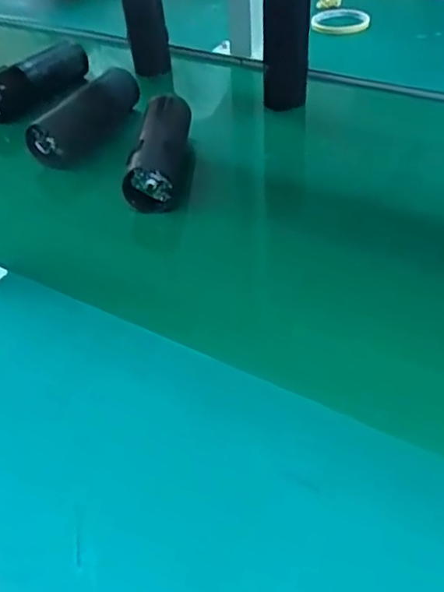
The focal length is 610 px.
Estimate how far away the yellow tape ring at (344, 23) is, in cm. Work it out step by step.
Edges: (310, 21), (370, 21)
Real size ≈ 9.2 cm
Apparent size = 370 - 310 = 60 px
Depth = focal length * real size / apparent size = 610 * 9.2 / 60 = 93.5 cm
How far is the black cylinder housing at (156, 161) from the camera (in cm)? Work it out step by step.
Edges: (175, 95), (147, 213)
Real size ≈ 13.2 cm
Apparent size = sqrt((175 - 147)^2 + (213 - 95)^2) = 121 px
Depth = focal length * real size / apparent size = 610 * 13.2 / 121 = 66.5 cm
